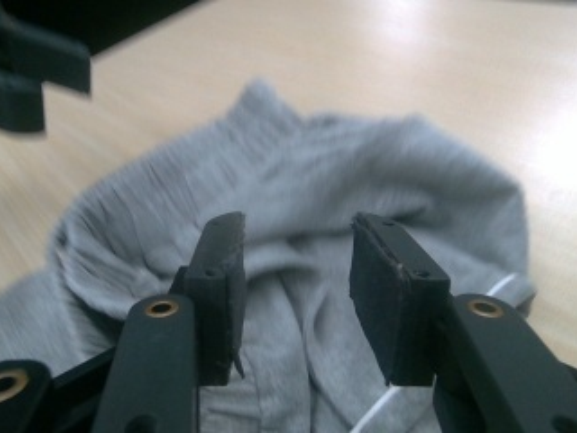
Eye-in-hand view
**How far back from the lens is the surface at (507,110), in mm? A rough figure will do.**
294 millimetres

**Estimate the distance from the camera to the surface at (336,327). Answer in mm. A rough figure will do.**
190 millimetres

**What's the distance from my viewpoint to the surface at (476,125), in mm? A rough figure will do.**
288 millimetres

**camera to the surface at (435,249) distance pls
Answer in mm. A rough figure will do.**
205 millimetres

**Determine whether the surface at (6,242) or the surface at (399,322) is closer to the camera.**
The surface at (399,322)

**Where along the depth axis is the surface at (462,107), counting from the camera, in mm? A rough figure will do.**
304 millimetres

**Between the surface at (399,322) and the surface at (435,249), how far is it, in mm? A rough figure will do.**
141 millimetres

